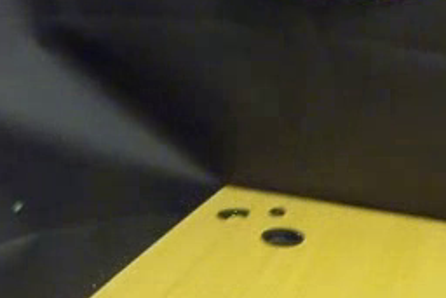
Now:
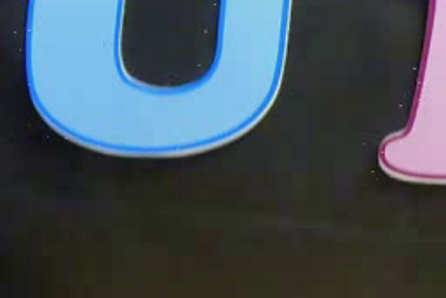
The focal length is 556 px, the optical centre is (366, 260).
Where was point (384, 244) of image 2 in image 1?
out of view
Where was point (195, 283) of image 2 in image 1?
[383, 125]
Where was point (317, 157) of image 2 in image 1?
out of view
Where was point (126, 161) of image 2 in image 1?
out of view
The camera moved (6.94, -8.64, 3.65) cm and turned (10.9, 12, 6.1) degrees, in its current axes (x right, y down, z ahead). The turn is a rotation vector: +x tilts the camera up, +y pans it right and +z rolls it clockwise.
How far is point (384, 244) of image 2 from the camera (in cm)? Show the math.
In image 1: out of view, so can't triangulate
Depth ≈ 63.3 cm
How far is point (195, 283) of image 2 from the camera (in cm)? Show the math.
In image 1: (383, 125)
Lens distortion: too large to triangulate
Depth ≈ 65.1 cm
